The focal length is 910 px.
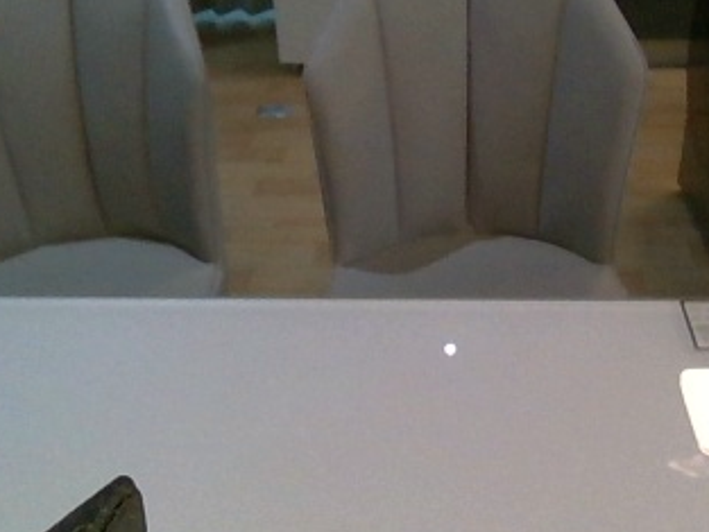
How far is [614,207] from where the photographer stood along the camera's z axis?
115.8 centimetres

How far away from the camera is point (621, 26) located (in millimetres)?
1086

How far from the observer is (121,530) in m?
0.09

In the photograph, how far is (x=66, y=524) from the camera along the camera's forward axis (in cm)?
9.1

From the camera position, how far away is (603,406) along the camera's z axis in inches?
26.58

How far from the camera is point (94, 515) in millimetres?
91

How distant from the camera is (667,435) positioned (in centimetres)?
64.1

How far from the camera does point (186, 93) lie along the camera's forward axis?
119.0cm

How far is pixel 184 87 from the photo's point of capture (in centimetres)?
118.6
